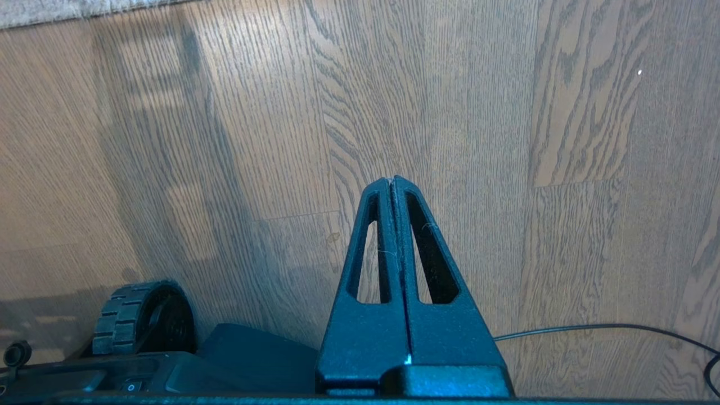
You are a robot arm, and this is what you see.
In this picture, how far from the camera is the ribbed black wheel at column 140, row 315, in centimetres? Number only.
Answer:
45.1
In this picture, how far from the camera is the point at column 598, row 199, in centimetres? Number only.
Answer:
48.1
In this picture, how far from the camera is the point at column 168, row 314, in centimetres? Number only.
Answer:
49.2
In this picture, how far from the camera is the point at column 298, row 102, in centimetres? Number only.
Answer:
43.8
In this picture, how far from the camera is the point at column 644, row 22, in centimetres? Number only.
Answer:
39.7
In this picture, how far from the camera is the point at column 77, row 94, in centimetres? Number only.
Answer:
43.5
